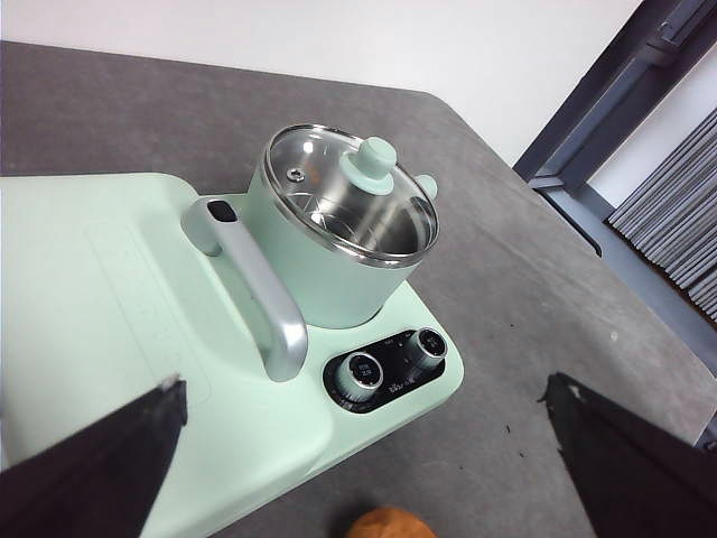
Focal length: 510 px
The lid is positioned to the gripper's left.
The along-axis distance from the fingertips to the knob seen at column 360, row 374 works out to twenty-three centimetres.
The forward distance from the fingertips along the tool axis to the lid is thirty centimetres.
